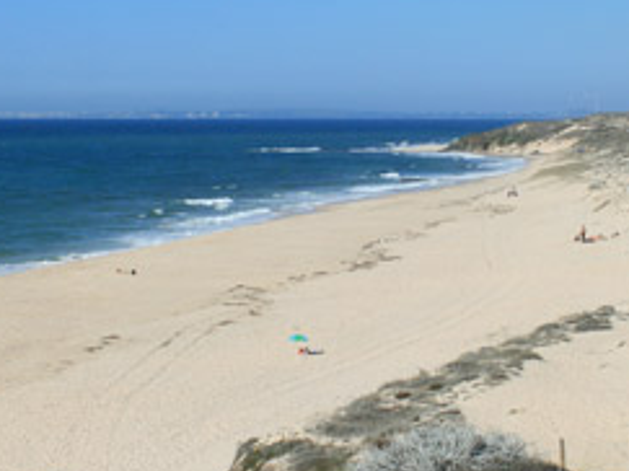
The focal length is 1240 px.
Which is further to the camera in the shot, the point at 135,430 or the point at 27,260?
the point at 27,260

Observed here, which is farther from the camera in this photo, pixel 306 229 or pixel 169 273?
pixel 306 229

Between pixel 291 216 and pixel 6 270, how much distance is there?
1809 centimetres

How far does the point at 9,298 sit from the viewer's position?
110ft

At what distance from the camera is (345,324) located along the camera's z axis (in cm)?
2790

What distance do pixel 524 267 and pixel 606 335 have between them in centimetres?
1159

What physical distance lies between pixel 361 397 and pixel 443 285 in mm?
12681

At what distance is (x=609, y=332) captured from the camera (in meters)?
23.3

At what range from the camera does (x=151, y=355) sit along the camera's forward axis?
25586 mm

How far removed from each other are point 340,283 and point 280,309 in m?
4.08

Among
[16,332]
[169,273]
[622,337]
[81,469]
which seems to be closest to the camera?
[81,469]

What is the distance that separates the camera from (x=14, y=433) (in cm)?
2015

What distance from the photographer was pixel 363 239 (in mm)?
44720

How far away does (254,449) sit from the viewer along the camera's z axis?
53.9 feet

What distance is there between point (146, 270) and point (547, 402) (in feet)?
70.5

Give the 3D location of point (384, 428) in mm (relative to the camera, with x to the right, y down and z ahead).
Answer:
(979, 2657, 17024)

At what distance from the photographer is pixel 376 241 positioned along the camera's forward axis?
143 feet

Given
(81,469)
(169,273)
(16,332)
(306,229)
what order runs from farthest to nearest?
(306,229), (169,273), (16,332), (81,469)

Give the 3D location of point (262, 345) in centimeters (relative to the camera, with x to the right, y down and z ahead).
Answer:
(-105, 230, 2602)

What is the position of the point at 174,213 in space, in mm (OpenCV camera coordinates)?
(-6623, -1049, 59831)

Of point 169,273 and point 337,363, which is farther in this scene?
point 169,273

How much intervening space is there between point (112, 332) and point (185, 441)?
9.92 metres

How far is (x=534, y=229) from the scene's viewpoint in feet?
145
